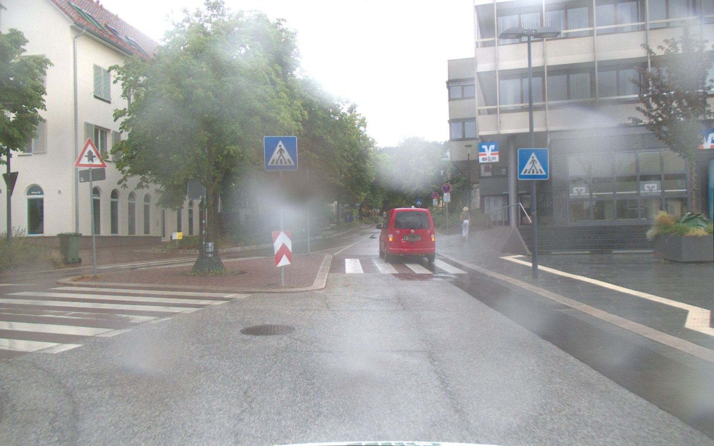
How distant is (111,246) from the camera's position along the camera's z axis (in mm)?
32115

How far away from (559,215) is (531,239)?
6060mm

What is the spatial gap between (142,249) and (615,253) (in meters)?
21.0

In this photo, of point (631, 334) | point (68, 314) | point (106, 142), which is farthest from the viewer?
point (106, 142)

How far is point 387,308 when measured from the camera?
34.4ft

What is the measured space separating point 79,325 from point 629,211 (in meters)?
24.5

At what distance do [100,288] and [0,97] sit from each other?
27.3 ft

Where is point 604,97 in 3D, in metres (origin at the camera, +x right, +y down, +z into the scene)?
(12.48, -6.03, 31.05)

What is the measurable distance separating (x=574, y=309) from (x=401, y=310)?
3.00 m

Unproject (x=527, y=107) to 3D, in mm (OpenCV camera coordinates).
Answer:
(9057, -5875, 33047)

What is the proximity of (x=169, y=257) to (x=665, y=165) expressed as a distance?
862 inches

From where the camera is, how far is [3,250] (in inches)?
751

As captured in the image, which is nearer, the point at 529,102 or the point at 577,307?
the point at 577,307

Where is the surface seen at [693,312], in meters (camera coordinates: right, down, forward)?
(5.13, 1.38, 9.33)

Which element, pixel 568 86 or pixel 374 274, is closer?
pixel 374 274

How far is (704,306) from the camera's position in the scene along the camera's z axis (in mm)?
9794

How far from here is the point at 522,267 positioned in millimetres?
17346

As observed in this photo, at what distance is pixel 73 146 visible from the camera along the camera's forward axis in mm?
29312

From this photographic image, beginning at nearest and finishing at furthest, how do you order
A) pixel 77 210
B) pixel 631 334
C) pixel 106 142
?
pixel 631 334, pixel 77 210, pixel 106 142

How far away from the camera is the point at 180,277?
15.7 m

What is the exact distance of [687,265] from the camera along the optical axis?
656 inches

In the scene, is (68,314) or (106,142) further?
(106,142)

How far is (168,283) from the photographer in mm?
14397
